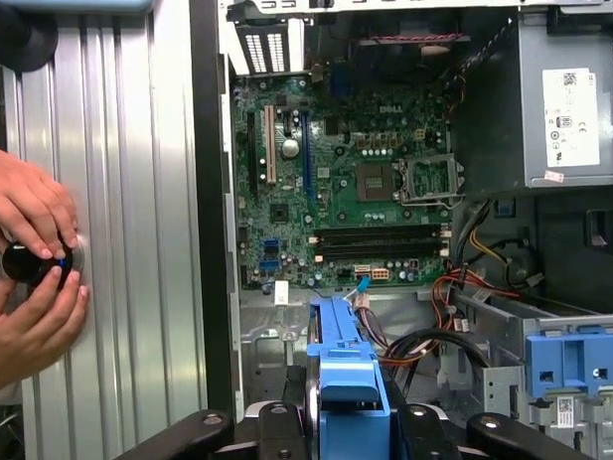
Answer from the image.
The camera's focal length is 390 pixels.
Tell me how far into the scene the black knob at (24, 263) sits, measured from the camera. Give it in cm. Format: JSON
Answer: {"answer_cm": 41.6}
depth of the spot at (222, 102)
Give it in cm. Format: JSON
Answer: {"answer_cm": 30.0}
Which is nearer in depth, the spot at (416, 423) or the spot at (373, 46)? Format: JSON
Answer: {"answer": "spot at (416, 423)"}
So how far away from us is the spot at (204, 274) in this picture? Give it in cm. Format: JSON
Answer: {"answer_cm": 29.4}
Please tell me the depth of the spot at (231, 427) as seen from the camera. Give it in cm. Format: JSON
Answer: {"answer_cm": 10.2}
